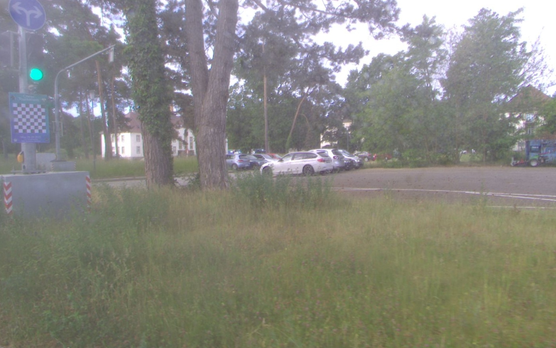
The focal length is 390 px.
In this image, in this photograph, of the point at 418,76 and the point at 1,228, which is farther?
the point at 418,76

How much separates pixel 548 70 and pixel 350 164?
13.6 metres

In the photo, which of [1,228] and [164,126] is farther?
[164,126]

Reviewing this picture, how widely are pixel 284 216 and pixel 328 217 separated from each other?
0.76m

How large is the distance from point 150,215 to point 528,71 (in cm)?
2711

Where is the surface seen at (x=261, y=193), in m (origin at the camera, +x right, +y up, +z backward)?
(-0.32, -0.35, -7.40)

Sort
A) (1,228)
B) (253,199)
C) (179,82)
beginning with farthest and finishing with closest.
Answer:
(179,82) → (253,199) → (1,228)

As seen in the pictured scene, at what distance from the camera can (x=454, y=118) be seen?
83.2 feet

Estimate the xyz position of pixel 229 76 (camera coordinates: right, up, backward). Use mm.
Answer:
(-1279, 2486, -10297)

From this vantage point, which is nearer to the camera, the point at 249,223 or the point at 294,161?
the point at 249,223

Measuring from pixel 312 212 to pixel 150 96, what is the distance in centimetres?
522

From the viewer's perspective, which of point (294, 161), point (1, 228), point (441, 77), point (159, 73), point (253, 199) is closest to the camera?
point (1, 228)

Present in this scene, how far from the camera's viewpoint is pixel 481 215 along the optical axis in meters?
6.37

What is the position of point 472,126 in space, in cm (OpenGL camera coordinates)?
(1426, 336, -2794)

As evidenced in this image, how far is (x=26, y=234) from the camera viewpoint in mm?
5198

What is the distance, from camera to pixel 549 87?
87.5 feet

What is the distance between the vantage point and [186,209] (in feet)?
23.0

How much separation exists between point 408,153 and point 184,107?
71.9 feet

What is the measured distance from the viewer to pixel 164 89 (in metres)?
9.89

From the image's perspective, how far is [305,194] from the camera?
25.9 feet

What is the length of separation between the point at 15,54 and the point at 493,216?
28.1 feet

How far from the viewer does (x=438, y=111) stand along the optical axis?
26.1 m

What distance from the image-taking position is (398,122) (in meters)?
27.6
